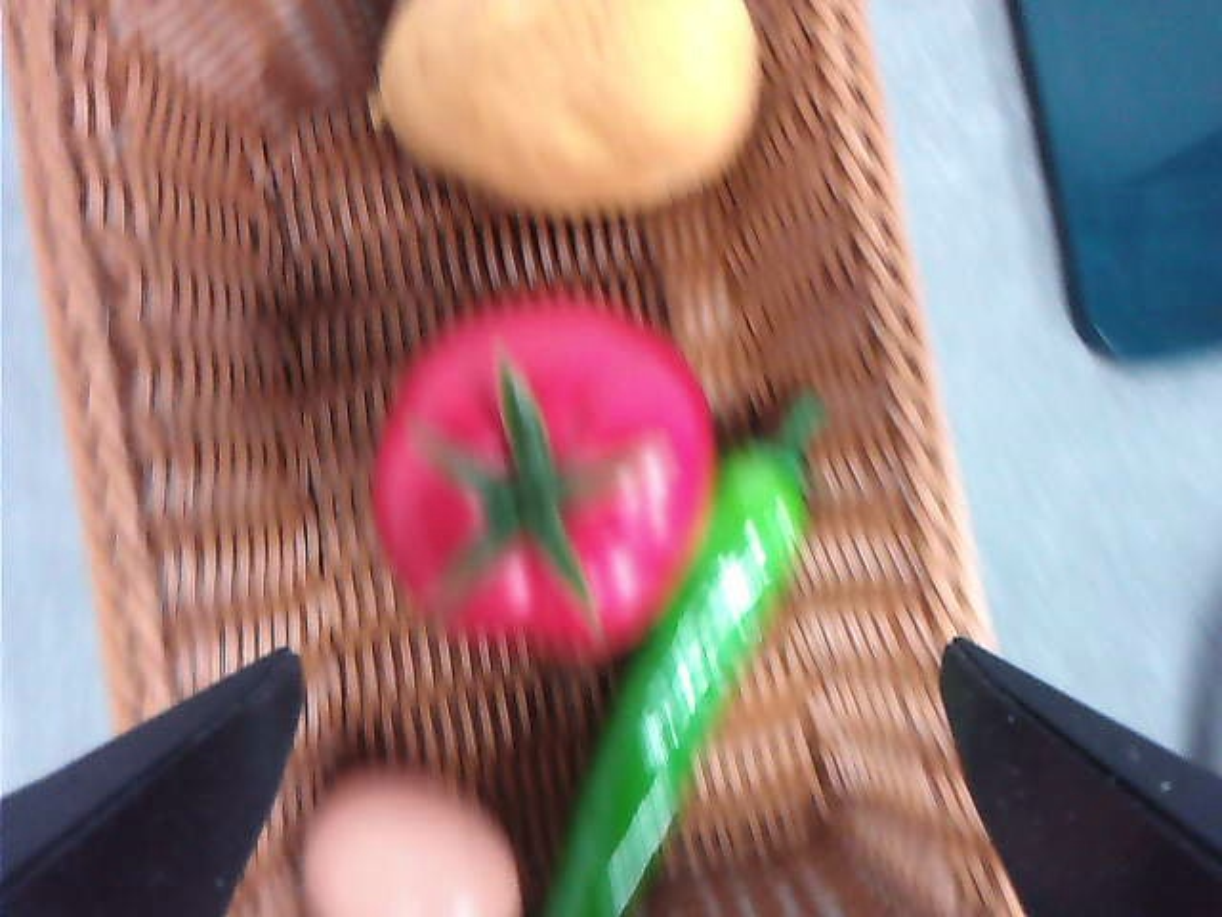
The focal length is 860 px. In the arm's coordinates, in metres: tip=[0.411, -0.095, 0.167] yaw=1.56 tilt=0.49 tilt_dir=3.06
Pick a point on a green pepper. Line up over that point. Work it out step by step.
Green pepper: at (680, 679)
Spot straight below the gripper: (619, 636)
Error right in the picture ≈ 0.017 m
Error up in the picture ≈ -0.014 m
Picture right, in the arm's axes = (cos(yaw), sin(yaw)) = (cos(1.56), sin(1.56)) = (0.011, 1.000)
Picture up, in the arm's axes = (-sin(yaw), cos(yaw)) = (-1.000, 0.011)
Move = error right * picture right + error up * picture up = 0.017 * (0.011, 1.000) + (-0.014) * (-1.000, 0.011) = (0.014, 0.017) m
New position = tip + move = (0.411, -0.095) + (0.014, 0.017) = (0.425, -0.078) m
Length of the move = sqrt(0.014^2 + 0.017^2) = 0.022 m
Already lined up (within 0.02 m)? 0.022 >= 0.02, so no
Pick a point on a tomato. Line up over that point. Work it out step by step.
Tomato: at (545, 472)
Spot straight below the gripper: (619, 636)
Error right in the picture ≈ -0.015 m
Error up in the picture ≈ 0.035 m
Picture right, in the arm's axes = (cos(yaw), sin(yaw)) = (cos(1.56), sin(1.56)) = (0.011, 1.000)
Picture up, in the arm's axes = (-sin(yaw), cos(yaw)) = (-1.000, 0.011)
Move = error right * picture right + error up * picture up = -0.015 * (0.011, 1.000) + 0.035 * (-1.000, 0.011) = (-0.035, -0.015) m
New position = tip + move = (0.411, -0.095) + (-0.035, -0.015) = (0.376, -0.110) m
Length of the move = sqrt((-0.035)^2 + (-0.015)^2) = 0.038 m
Already lined up (within 0.02 m)? 0.038 >= 0.02, so no
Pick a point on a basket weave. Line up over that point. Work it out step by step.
Basket weave: at (252, 258)
Spot straight below the gripper: (619, 636)
Error right in the picture ≈ -0.099 m
Error up in the picture ≈ 0.102 m
Picture right, in the arm's axes = (cos(yaw), sin(yaw)) = (cos(1.56), sin(1.56)) = (0.011, 1.000)
Picture up, in the arm's axes = (-sin(yaw), cos(yaw)) = (-1.000, 0.011)
Move = error right * picture right + error up * picture up = -0.099 * (0.011, 1.000) + 0.102 * (-1.000, 0.011) = (-0.103, -0.098) m
New position = tip + move = (0.411, -0.095) + (-0.103, -0.098) = (0.308, -0.193) m
Length of the move = sqrt((-0.103)^2 + (-0.098)^2) = 0.142 m
Already lined up (within 0.02 m)? 0.142 >= 0.02, so no
